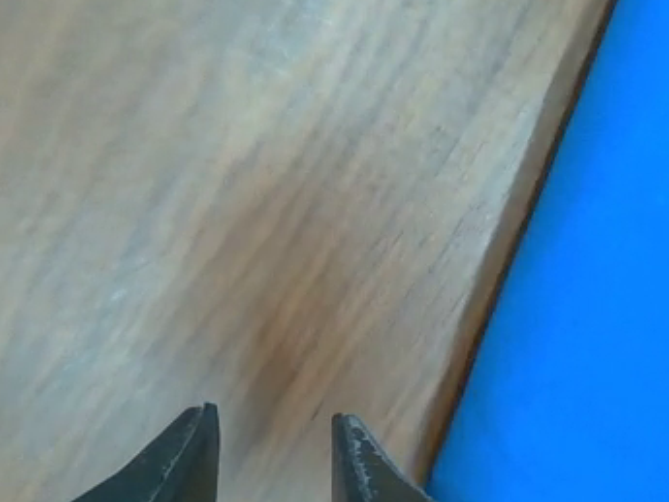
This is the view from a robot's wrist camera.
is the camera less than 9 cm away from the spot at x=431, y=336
no

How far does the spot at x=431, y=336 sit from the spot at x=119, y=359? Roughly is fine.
8 cm

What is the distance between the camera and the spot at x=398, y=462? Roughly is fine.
19 cm

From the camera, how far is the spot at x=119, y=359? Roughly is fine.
18 cm

